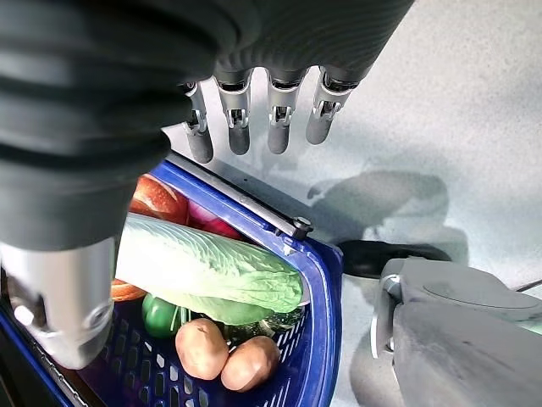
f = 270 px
Judging by eye, the surface at (193, 276) is 31.2cm from the camera.
Comparing the surface at (219, 241) and the surface at (392, 129), the smaller distance from the camera belongs to the surface at (219, 241).
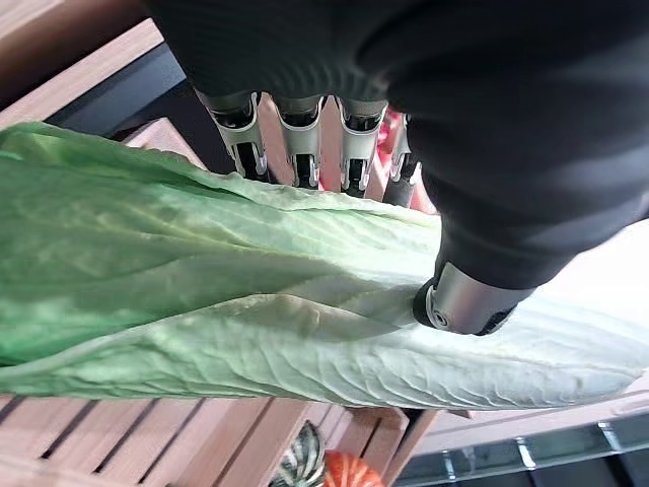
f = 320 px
Judging by eye, the surface at (3, 203) is 10.1cm from the camera.
Comparing the surface at (239, 308) and the surface at (216, 77), the smaller distance from the camera belongs to the surface at (216, 77).
